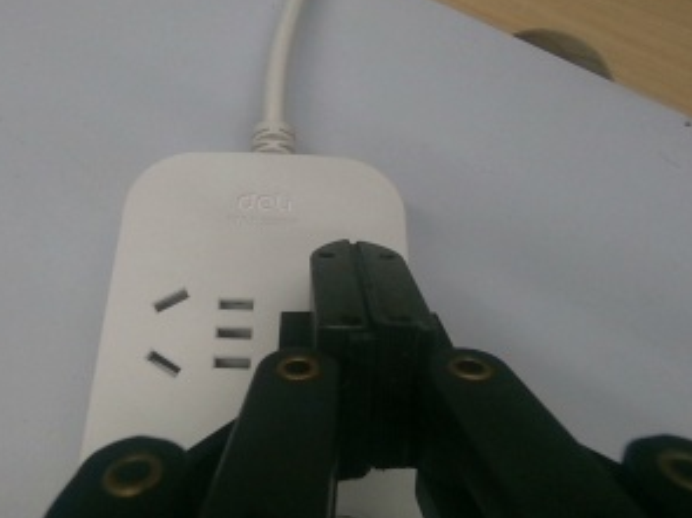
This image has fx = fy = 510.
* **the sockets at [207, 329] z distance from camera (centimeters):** 11.0
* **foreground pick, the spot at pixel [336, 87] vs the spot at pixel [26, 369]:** spot at pixel [26, 369]
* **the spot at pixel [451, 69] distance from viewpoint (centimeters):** 19.0
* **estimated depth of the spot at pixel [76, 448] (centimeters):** 12.3
